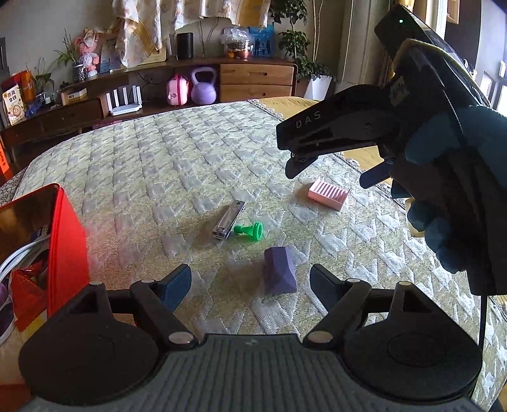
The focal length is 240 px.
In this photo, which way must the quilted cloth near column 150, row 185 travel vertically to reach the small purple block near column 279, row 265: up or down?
down
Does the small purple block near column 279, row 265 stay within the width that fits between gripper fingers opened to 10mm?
No
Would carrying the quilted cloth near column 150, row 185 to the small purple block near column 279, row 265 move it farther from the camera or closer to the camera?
closer
